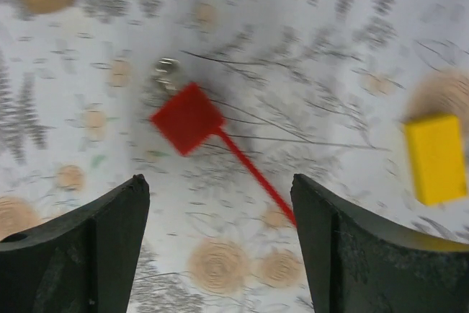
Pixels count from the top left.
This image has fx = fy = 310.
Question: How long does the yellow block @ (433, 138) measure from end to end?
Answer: 5.1 centimetres, roughly.

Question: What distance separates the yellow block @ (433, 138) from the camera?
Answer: 17.6 centimetres.

